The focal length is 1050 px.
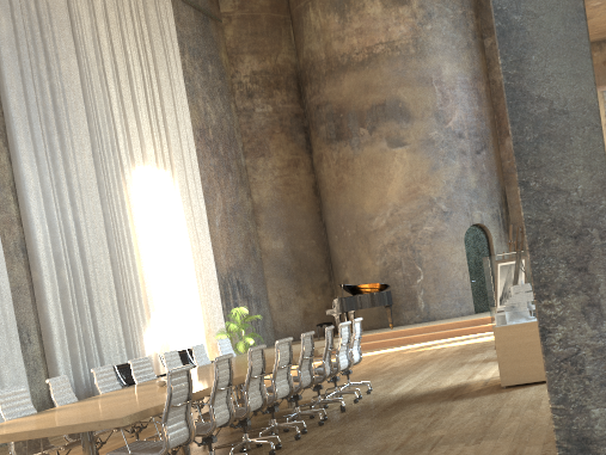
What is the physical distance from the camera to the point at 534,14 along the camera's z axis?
17.1 feet

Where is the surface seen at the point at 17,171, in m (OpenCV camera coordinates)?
(-4.35, -0.82, 16.78)

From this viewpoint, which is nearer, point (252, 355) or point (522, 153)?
point (522, 153)

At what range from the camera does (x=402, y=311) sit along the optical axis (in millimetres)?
26703

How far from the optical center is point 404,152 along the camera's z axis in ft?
87.9

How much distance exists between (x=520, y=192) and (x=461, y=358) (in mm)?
12326

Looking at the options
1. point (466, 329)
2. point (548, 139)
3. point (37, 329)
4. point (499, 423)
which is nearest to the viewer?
point (548, 139)

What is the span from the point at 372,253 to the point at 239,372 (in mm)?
16708

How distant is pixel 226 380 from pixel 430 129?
1862cm

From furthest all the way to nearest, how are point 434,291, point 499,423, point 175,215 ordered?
point 434,291 → point 175,215 → point 499,423

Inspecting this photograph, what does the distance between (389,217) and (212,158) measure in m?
4.68

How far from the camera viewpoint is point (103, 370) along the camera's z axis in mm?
10975

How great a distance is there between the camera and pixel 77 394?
17020 mm

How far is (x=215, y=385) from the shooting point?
341 inches

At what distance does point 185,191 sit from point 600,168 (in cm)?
1849

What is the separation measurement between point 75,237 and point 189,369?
10385 millimetres

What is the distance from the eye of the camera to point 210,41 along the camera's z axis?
27.2 meters

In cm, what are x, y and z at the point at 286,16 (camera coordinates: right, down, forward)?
(-41, -562, 2942)

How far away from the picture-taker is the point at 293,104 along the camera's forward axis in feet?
95.2

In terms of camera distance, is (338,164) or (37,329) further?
(338,164)

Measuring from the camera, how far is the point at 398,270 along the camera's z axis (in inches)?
1053

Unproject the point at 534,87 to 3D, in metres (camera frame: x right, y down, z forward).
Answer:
(1.14, -0.68, 5.21)
